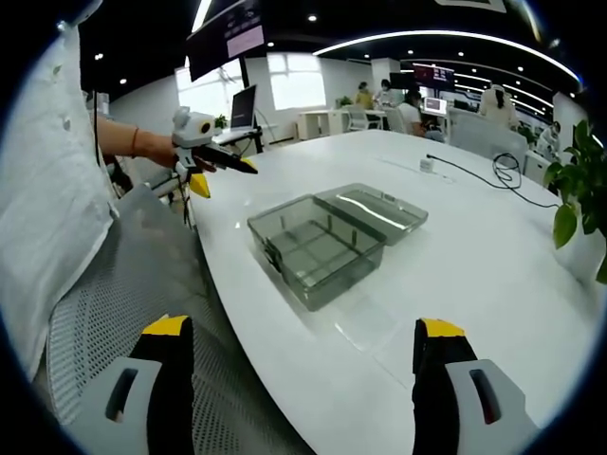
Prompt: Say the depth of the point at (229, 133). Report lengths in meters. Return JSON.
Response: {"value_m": 1.011}

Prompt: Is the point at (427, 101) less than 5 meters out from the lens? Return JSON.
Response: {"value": true}

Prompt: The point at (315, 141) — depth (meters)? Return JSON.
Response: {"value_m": 0.958}

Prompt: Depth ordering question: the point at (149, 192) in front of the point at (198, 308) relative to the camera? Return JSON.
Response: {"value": false}

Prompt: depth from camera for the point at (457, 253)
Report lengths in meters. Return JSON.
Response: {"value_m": 0.237}

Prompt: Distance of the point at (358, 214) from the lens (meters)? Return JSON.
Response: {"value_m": 0.306}

